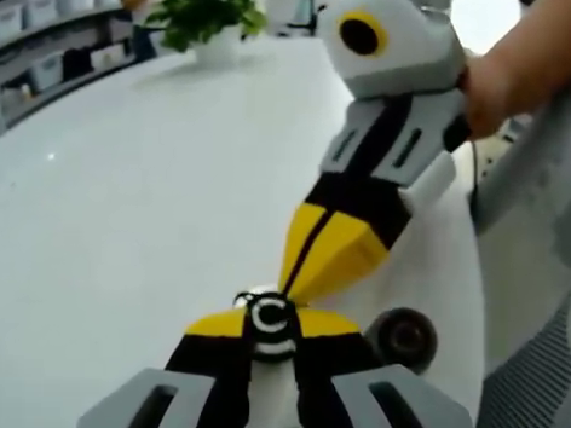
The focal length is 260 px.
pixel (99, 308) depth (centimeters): 13.6
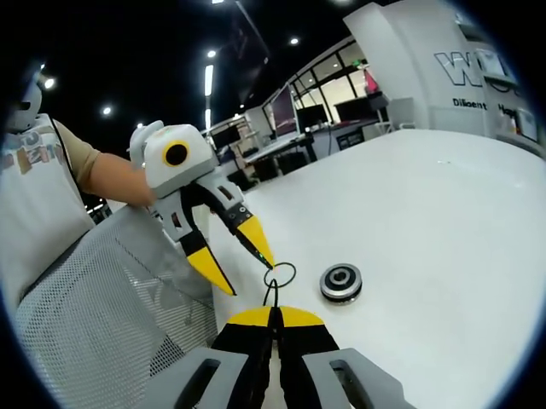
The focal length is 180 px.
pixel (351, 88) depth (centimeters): 243.9
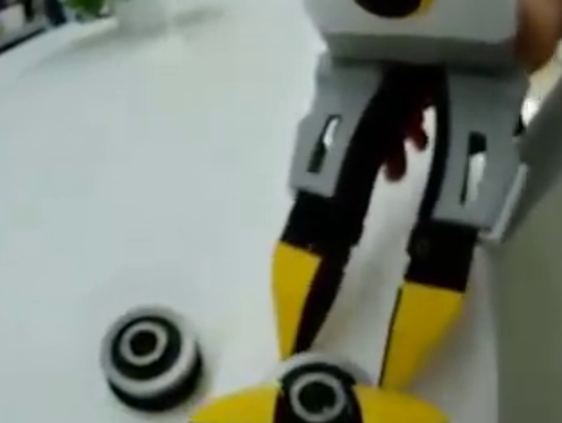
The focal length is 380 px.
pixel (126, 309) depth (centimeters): 17.8
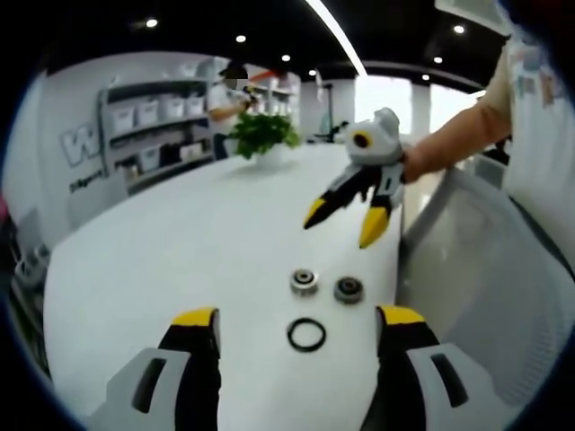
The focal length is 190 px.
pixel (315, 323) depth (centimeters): 21.6
